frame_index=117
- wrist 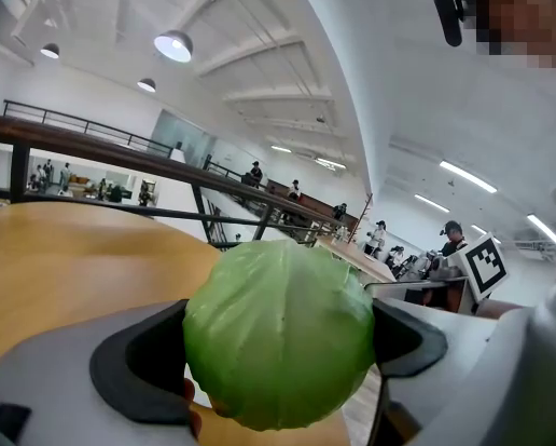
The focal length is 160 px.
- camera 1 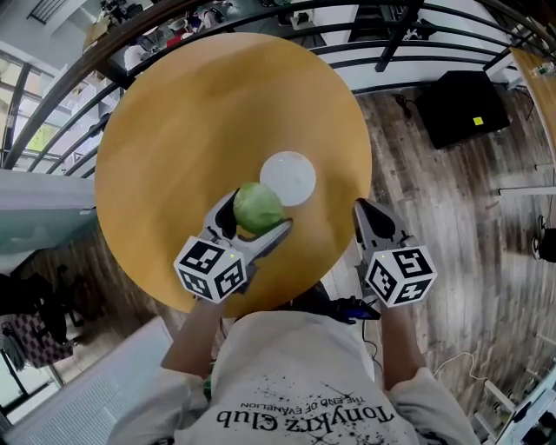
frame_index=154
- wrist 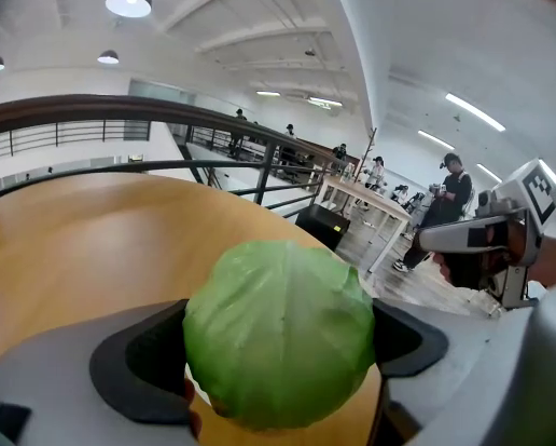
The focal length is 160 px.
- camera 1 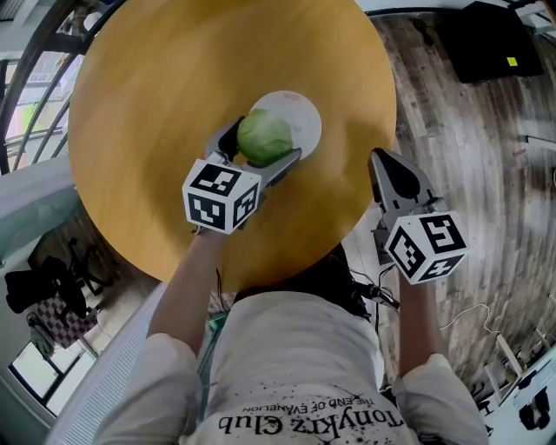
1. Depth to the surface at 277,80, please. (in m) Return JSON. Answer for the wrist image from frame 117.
{"answer_m": 3.63}
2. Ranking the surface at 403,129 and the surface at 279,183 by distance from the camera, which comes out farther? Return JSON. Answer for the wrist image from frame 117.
{"answer": "surface at 279,183"}
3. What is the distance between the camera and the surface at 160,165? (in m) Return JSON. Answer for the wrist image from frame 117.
{"answer_m": 0.56}
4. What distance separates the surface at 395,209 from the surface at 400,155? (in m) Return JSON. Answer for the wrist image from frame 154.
{"answer_m": 5.16}
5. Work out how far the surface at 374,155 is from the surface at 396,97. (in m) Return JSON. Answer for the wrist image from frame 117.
{"answer_m": 1.31}
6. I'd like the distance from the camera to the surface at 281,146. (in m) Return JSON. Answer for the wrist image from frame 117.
{"answer_m": 7.23}
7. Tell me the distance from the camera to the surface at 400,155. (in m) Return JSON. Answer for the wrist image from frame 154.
{"answer_m": 4.70}
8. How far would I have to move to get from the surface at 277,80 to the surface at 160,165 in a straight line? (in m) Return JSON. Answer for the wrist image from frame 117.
{"answer_m": 4.85}
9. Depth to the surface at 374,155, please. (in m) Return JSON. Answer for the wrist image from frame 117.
{"answer_m": 2.84}
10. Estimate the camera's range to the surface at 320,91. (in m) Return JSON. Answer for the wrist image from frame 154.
{"answer_m": 4.75}
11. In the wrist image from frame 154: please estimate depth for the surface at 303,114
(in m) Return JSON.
{"answer_m": 5.65}
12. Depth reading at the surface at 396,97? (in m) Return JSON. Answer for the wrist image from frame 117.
{"answer_m": 2.27}
